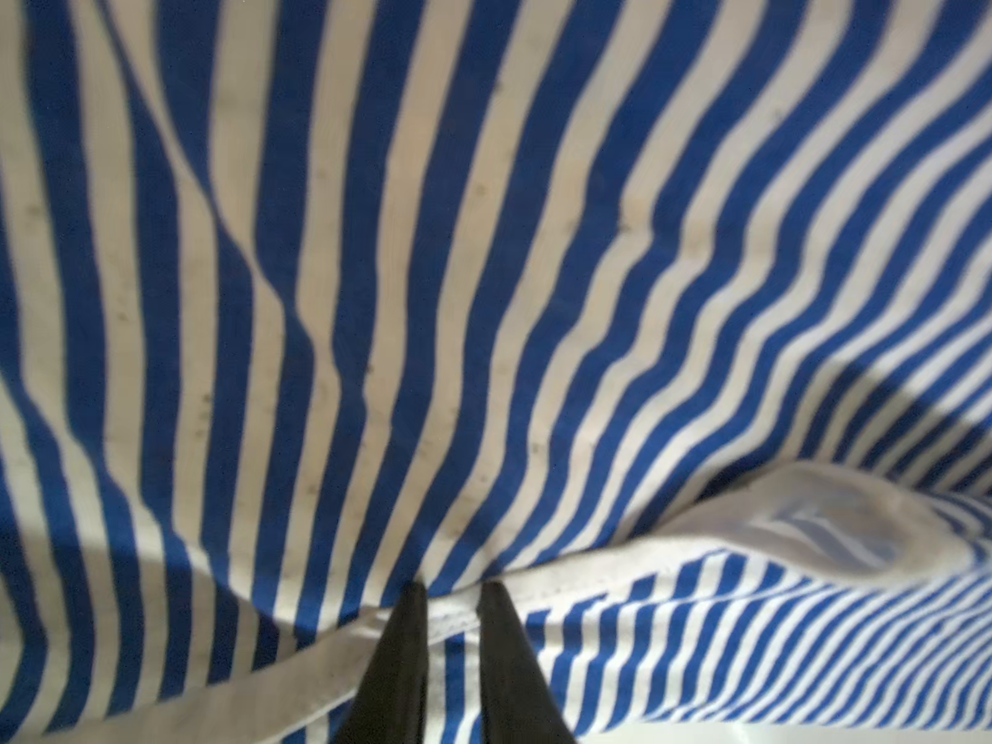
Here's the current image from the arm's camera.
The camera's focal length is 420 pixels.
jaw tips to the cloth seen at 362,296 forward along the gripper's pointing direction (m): 0.008
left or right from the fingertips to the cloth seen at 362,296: left
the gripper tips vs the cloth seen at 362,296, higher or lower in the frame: lower
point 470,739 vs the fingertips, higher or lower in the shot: lower
